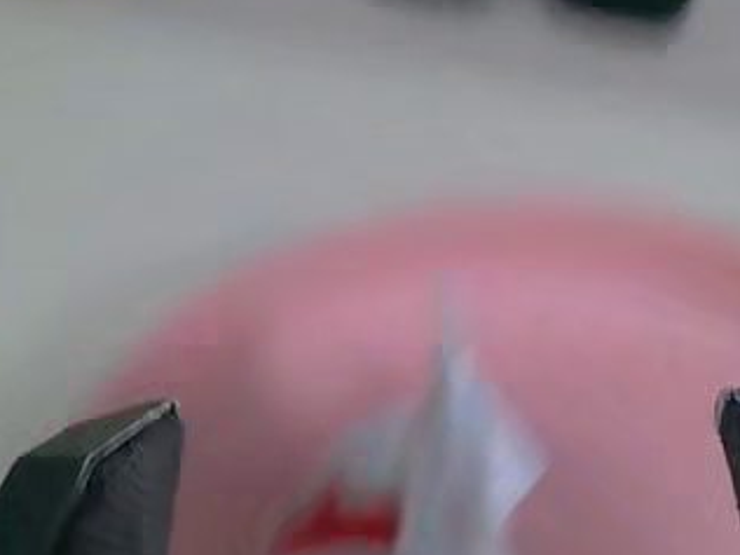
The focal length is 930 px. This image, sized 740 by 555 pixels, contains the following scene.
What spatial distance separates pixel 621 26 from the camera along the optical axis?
0.39 m

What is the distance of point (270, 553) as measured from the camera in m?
0.16

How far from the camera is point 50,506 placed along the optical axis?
0.07 m

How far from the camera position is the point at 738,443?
9.7cm

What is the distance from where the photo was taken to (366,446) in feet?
0.57
